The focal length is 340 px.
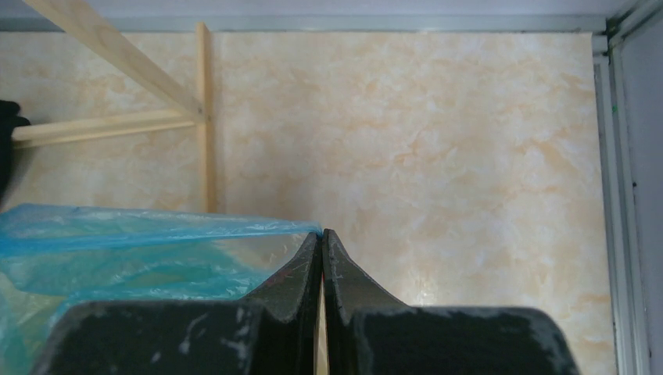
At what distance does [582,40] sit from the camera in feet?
1.422

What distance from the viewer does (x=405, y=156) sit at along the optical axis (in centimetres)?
42.5

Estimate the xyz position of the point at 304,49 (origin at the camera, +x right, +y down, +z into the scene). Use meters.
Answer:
(-0.037, -0.192, 0.461)

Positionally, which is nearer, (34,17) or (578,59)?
(578,59)

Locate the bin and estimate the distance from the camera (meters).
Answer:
[205,117], 0.428 meters

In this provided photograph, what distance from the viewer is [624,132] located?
1.397ft

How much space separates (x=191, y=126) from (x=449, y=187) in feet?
1.126

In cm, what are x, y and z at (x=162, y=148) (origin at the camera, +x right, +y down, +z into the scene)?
(-22.8, -5.6, 45.3)

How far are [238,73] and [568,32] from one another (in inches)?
17.66

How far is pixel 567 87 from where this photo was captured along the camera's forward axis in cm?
42.4

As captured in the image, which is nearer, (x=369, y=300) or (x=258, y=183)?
(x=369, y=300)

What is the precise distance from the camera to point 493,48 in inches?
17.34

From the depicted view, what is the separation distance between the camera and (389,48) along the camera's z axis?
0.451 metres

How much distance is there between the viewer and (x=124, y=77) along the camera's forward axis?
0.475m

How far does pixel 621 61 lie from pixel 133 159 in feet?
2.192

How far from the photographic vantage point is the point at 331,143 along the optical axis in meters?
0.436

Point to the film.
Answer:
(117,250)

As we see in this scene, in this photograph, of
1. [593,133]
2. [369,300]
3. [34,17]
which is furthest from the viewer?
[34,17]

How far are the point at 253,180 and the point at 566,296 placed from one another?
397mm
